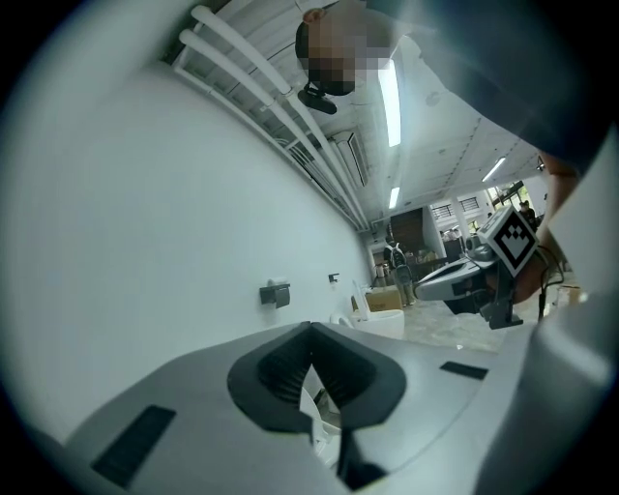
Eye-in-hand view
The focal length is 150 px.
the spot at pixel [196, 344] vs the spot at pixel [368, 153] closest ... spot at pixel [196, 344]
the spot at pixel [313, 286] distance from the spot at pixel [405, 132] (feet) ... 9.4
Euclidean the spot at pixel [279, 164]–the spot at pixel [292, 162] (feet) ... 1.2
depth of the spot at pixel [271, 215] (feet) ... 3.8
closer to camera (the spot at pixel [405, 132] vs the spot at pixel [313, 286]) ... spot at pixel [313, 286]
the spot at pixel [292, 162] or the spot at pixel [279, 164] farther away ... spot at pixel [292, 162]
